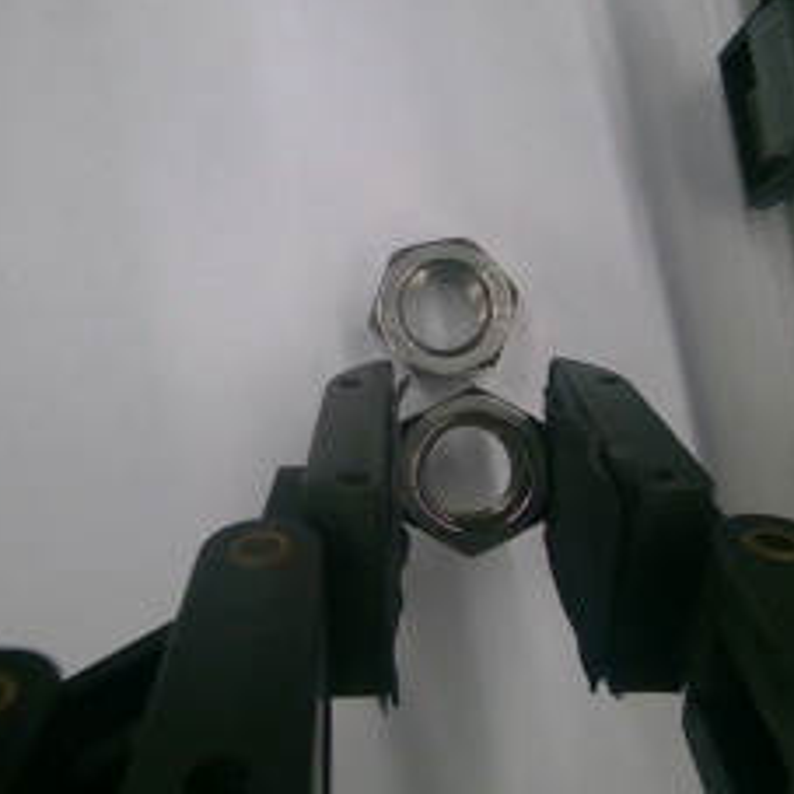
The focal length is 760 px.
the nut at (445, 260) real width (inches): 0.7
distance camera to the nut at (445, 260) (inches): 3.8
